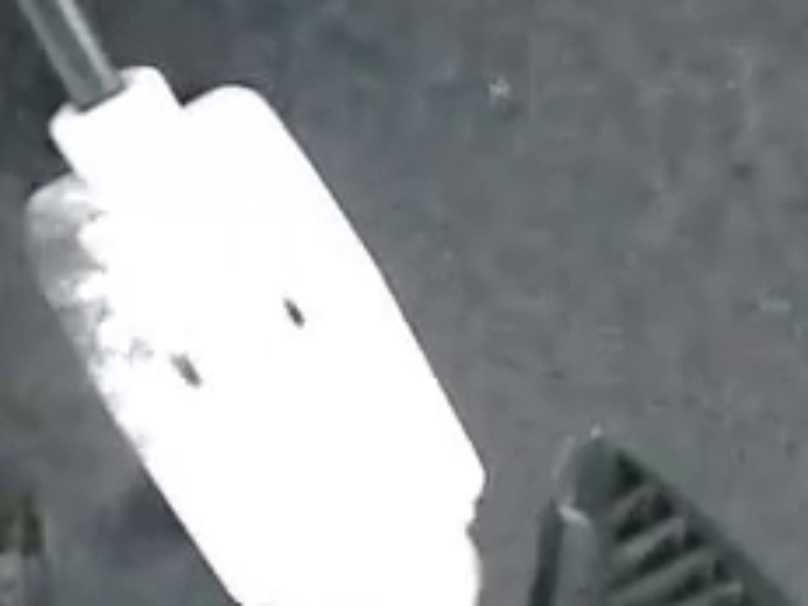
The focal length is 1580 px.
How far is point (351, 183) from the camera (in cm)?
17.2
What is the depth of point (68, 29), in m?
0.156
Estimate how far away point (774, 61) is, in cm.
17.6
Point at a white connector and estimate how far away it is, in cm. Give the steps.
Location: (232, 320)
Edge pixels: (173, 507), (425, 362)
Apparent span = sqrt((425 - 173)**2 + (507 - 362)**2) = 291 px
Actual span ~ 3.0 cm
Depth = focal length * actual span / apparent span = 1580 * 3.0 / 291 = 16.3 cm
